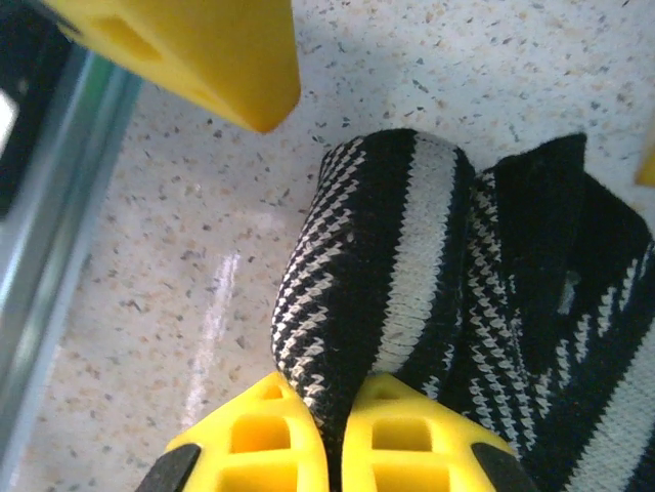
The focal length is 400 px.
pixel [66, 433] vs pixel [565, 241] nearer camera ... pixel [565, 241]
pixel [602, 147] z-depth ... 12.2 centimetres
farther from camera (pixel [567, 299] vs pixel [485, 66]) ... pixel [485, 66]
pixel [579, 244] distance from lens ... 9.7 centimetres
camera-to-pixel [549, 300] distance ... 9.0 centimetres
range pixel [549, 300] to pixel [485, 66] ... 8.6 centimetres
